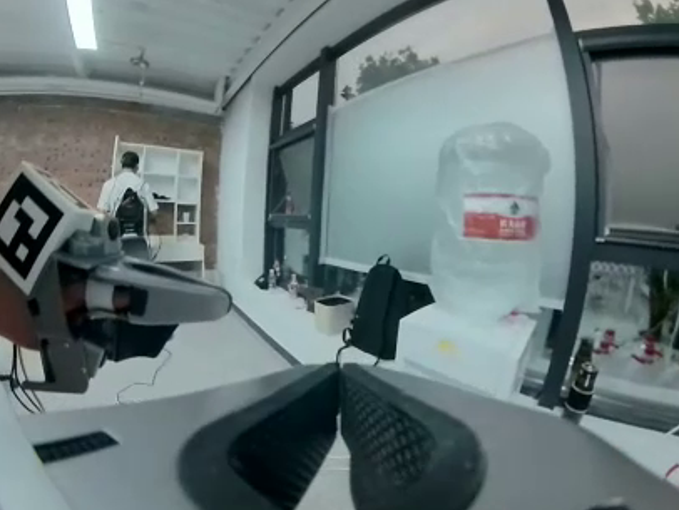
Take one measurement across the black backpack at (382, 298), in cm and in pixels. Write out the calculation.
Real size ~ 46.2 cm
Endpoints: (367, 352), (392, 267)
Apparent size = sqrt((392 - 367)**2 + (352 - 267)**2) = 89 px
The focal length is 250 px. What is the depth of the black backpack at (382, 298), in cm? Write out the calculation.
Depth = focal length * real size / apparent size = 250 * 46.2 / 89 = 129.8 cm
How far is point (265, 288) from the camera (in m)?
2.292
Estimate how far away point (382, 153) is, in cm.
152.2
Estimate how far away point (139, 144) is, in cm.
223.4
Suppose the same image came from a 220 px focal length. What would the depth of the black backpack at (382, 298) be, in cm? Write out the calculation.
Depth = focal length * real size / apparent size = 220 * 46.2 / 89 = 114.2 cm
